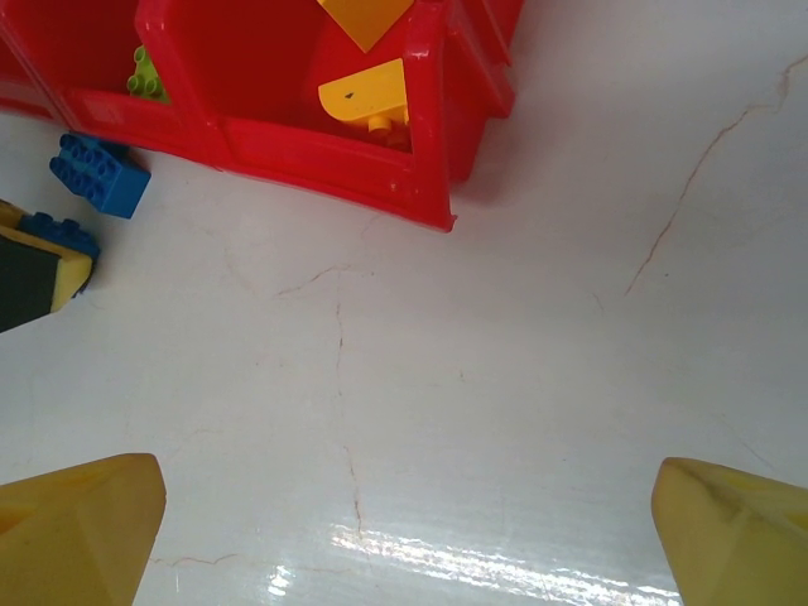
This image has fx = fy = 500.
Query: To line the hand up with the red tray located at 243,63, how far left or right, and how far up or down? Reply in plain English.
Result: That's 7.1 cm left and 6.9 cm up.
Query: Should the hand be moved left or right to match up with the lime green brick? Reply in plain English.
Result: For the lime green brick, it's left.
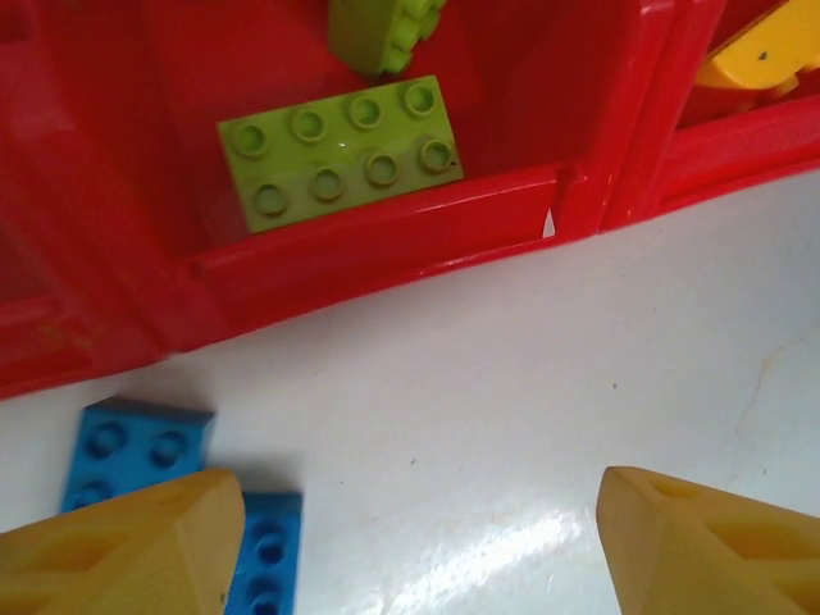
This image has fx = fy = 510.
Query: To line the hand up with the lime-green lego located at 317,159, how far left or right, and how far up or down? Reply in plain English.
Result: That's 2.8 cm left and 4.8 cm up.
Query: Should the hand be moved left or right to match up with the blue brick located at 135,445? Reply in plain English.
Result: For the blue brick located at 135,445, it's left.
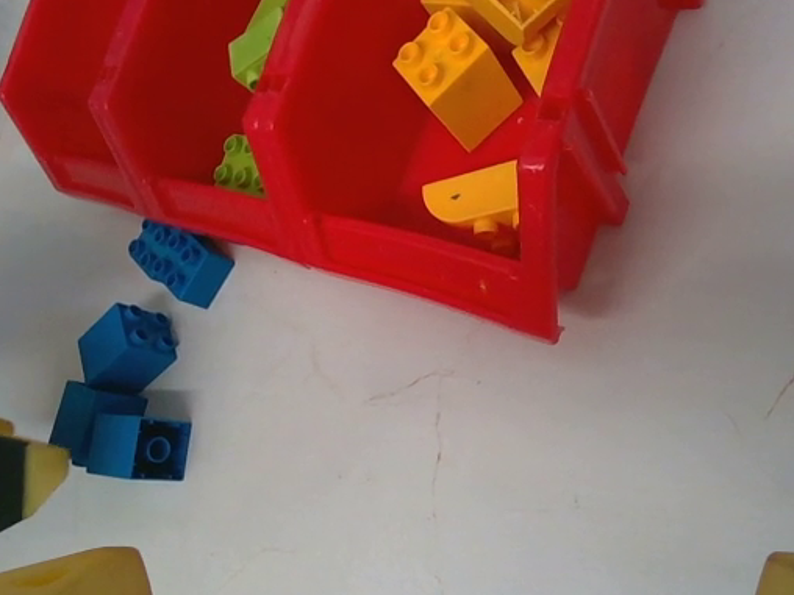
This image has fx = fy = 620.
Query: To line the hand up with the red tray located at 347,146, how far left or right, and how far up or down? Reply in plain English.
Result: That's 4.3 cm left and 3.8 cm up.
